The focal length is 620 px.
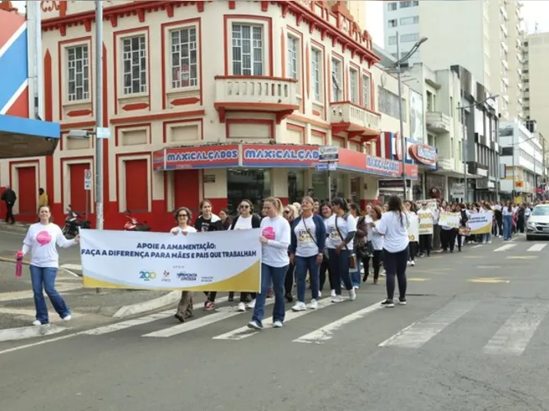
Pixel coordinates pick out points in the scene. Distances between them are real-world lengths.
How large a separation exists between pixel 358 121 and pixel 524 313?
22.3 metres

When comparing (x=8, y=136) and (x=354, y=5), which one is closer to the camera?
(x=8, y=136)

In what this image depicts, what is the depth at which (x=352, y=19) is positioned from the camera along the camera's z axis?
33676 millimetres

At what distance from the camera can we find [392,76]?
133 feet

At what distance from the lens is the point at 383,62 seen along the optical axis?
1895 inches

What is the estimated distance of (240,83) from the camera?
24541mm

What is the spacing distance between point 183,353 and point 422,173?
4002 cm

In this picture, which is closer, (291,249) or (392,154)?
(291,249)

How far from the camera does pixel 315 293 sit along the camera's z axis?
10941mm

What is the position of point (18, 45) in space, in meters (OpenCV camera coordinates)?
(-4.74, -2.96, 11.42)

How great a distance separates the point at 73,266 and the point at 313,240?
9679 millimetres

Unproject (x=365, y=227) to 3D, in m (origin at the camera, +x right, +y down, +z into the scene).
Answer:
(1.97, 0.47, 13.33)

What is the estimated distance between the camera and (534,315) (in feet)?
30.6

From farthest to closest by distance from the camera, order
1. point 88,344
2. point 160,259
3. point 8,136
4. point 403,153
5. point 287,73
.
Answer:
point 403,153
point 287,73
point 8,136
point 160,259
point 88,344

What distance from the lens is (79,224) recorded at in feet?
73.6

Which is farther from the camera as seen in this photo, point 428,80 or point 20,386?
point 428,80

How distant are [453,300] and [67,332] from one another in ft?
21.4

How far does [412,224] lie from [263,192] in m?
9.58

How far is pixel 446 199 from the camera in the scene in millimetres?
52881

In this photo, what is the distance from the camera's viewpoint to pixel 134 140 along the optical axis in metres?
26.7

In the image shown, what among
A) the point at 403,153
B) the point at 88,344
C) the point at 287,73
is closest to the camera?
the point at 88,344

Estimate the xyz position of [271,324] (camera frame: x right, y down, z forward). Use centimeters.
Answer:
(-5, 175, 908)

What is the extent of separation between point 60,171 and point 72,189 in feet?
3.30
